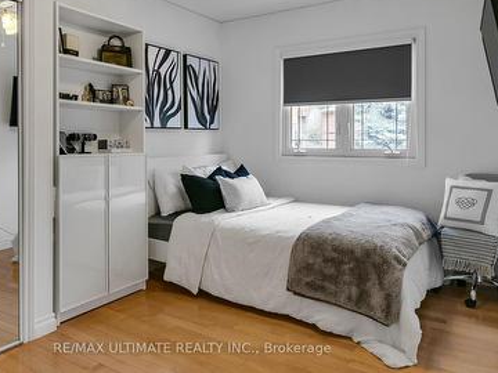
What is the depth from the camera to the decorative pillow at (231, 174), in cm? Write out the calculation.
Edges: (207, 176), (249, 172)
Real span across the view ≈ 39.4 cm
Span in pixels = √((249 - 207)² + (176 - 172)²) = 42 px
Focal length ≈ 430 px
Distance from the camera = focal length × real span / span in pixels = 430 × 39.4 / 42 = 403.4 cm
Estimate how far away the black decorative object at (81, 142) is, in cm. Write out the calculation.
Edges: (65, 143), (97, 143)
Real span across the view ≈ 24.0 cm
Span in pixels = 97 - 65 = 32 px
Distance from the camera = focal length × real span / span in pixels = 430 × 24.0 / 32 = 322.5 cm
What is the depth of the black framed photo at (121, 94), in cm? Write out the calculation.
Edges: (120, 84), (120, 104)
Real span across the view ≈ 17.0 cm
Span in pixels = 104 - 84 = 20 px
Distance from the camera = focal length × real span / span in pixels = 430 × 17.0 / 20 = 365.5 cm
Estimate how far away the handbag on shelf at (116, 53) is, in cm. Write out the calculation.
Edges: (97, 52), (131, 52)
Real span across the view ≈ 27.6 cm
Span in pixels = 131 - 97 = 34 px
Distance from the camera = focal length × real span / span in pixels = 430 × 27.6 / 34 = 349.1 cm
